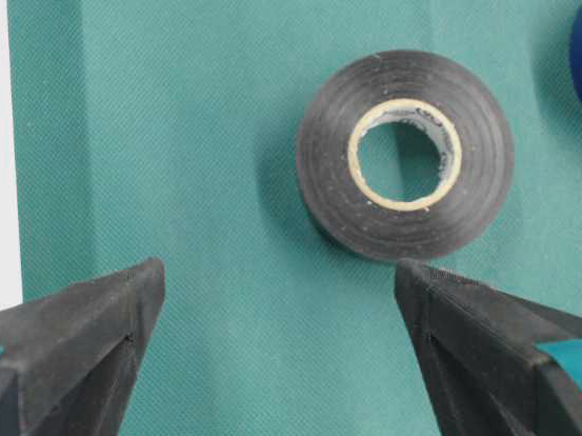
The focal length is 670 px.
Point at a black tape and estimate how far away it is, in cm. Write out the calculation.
Position in the image: (463, 118)
Endpoints: (297, 155), (513, 155)
Span in pixels = 513 - 297 = 216 px
Actual span ≈ 6.9 cm
Depth = focal length × actual span / span in pixels = 670 × 6.9 / 216 = 21.4 cm
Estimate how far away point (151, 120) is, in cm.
23.5
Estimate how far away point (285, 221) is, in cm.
23.1
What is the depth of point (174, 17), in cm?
23.9
